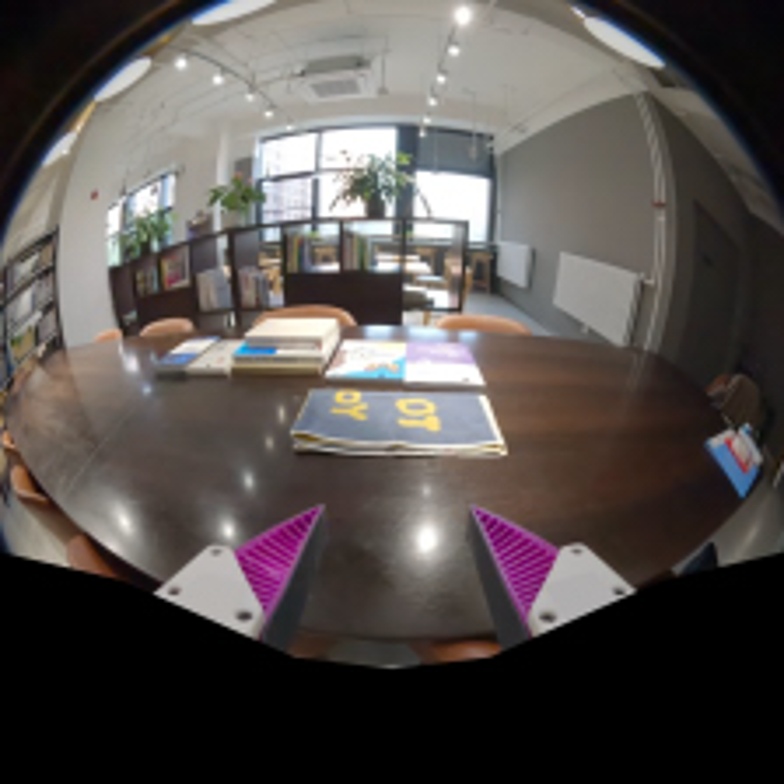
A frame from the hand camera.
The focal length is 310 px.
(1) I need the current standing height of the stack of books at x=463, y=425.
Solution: 0.019 m
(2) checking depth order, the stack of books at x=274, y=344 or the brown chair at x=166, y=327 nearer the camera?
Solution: The stack of books
